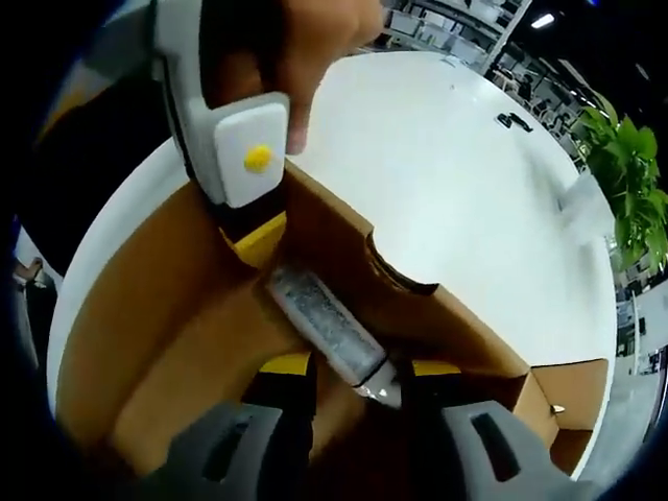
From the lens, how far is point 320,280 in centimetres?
12.2

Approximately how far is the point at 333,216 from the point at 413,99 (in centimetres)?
39.8

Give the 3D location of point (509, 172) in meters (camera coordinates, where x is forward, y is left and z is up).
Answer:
(0.305, -0.294, 0.150)

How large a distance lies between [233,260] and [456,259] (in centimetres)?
18.8

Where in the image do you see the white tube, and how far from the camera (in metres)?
(324, 326), 0.118 metres

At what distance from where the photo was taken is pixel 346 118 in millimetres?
250

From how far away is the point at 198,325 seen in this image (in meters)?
0.12

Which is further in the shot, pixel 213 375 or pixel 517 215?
pixel 517 215

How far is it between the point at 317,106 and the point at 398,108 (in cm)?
13.5

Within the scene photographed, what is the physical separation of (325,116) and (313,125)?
3.0 cm

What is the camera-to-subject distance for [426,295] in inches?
2.84

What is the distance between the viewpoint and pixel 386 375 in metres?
0.12

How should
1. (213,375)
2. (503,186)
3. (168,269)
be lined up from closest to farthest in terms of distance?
1. (168,269)
2. (213,375)
3. (503,186)

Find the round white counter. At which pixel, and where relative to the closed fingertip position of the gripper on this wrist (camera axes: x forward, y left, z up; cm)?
(470,210), offset (10.0, -13.0, 10.7)

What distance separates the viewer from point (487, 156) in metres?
0.30

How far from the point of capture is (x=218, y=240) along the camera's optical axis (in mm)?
106

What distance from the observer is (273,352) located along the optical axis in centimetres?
13.0

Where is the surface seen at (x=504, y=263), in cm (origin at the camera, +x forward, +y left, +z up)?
(20.8, -17.9, -1.1)

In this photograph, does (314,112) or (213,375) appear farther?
(314,112)
